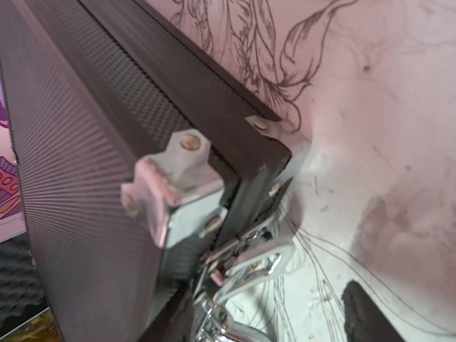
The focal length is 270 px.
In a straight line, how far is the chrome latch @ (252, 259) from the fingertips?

15 mm, roughly.

